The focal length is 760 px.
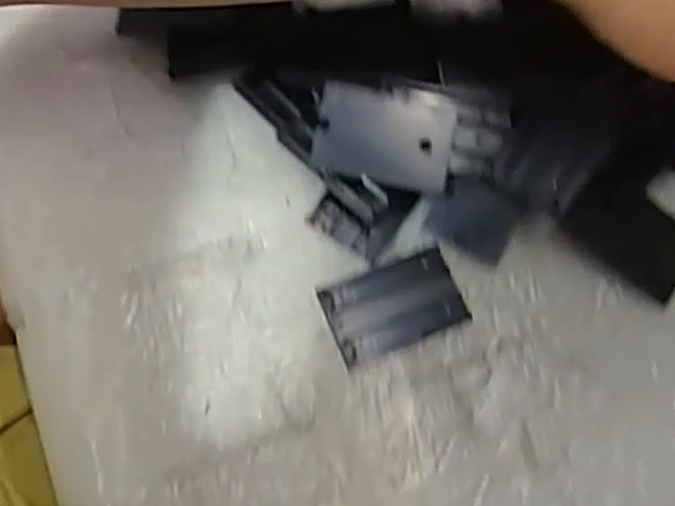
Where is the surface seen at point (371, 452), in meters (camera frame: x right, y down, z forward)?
(0.013, 0.077, 0.299)

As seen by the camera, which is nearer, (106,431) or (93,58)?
(106,431)

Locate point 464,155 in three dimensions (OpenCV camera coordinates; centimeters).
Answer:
(5.2, -4.0, 31.4)

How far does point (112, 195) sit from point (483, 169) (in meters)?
0.157

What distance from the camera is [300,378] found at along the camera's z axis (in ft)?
1.003

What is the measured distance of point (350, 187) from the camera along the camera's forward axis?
0.317m

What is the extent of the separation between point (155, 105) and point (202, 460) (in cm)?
15.5

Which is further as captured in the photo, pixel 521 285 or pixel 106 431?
pixel 521 285

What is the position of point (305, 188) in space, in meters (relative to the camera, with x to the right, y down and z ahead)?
(-0.014, -0.028, 0.326)

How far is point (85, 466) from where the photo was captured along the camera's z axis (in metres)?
0.287

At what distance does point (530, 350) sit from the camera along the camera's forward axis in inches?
12.46

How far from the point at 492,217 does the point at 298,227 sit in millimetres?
81

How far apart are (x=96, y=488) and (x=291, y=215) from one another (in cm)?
13.1

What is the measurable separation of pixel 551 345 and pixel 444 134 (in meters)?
0.097

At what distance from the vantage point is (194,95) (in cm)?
34.2

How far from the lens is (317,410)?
30.2 centimetres

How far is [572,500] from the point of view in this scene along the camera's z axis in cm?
30.1

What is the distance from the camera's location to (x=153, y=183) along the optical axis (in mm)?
327

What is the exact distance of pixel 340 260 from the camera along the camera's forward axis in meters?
0.318

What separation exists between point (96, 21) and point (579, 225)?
23.1 cm
